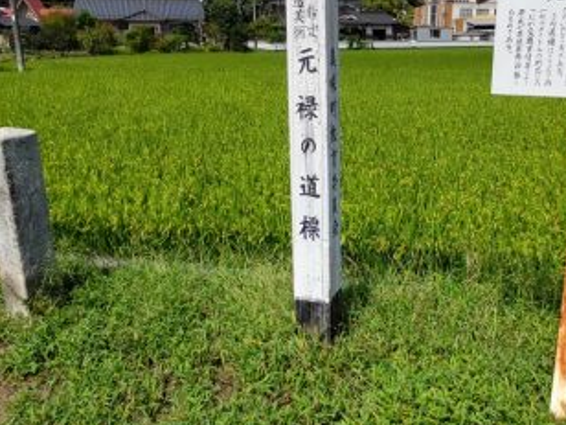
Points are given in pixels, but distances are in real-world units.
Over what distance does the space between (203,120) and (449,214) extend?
576 centimetres

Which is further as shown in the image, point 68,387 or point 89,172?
point 89,172

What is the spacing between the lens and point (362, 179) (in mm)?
5125

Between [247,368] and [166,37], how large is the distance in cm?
4139

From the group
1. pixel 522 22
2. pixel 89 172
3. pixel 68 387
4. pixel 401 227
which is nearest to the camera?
pixel 522 22

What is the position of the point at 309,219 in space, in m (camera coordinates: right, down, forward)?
(0.13, 0.03, 2.74)

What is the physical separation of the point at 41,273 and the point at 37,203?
385 millimetres

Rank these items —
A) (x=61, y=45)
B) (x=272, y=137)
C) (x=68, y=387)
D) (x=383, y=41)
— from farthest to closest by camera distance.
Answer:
(x=383, y=41) → (x=61, y=45) → (x=272, y=137) → (x=68, y=387)

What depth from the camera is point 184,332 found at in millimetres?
2916

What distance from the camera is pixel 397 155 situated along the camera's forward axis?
625 cm

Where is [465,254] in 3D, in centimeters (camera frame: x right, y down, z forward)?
(116, 26, 353)

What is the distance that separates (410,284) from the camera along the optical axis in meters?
3.30

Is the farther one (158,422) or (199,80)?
(199,80)

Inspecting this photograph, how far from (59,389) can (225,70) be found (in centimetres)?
1932

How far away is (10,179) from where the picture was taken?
2981mm

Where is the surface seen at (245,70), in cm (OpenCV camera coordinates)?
(-136, -529, 2086)

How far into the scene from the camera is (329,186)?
2686 mm

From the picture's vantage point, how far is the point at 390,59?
1126 inches

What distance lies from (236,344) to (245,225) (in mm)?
1393

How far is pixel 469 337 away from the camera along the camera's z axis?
2.74m

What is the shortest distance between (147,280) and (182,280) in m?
0.20

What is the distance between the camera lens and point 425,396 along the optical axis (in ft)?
7.54
